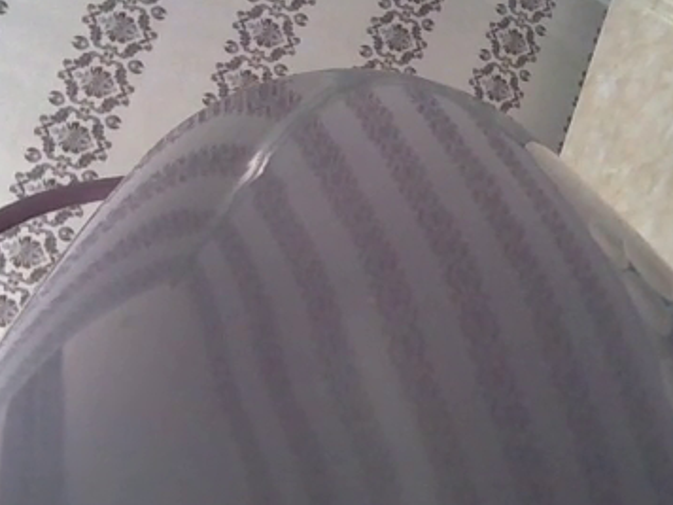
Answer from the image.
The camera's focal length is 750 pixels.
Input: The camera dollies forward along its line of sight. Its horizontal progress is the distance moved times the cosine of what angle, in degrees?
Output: around 16 degrees
